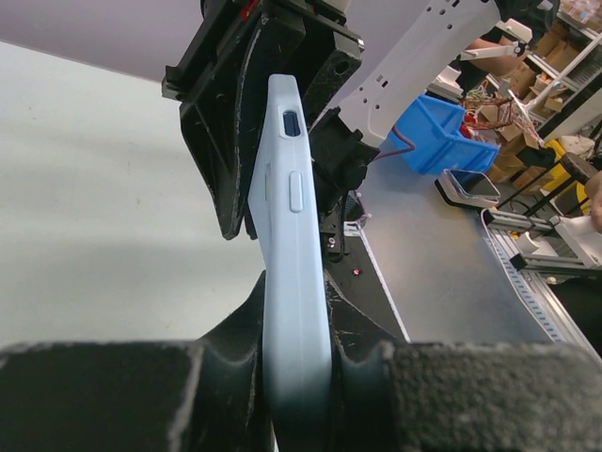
depth of pixel 160,287
Options: 141 cm | 73 cm | 38 cm
=> 38 cm
Of pixel 32,340 and pixel 7,191, which is a longer way from the camera?
Options: pixel 7,191 | pixel 32,340
=> pixel 7,191
Depth of pixel 106,121 from the viewer?
Options: 75 cm | 34 cm | 111 cm | 50 cm
=> 50 cm
Can you tell me whether pixel 408,193 or pixel 381,393 is closer to the camera?
Options: pixel 381,393 | pixel 408,193
=> pixel 381,393
Compute the depth of pixel 524,77 in camera coordinates.
Options: 1731 cm | 632 cm | 382 cm | 1046 cm
=> 382 cm
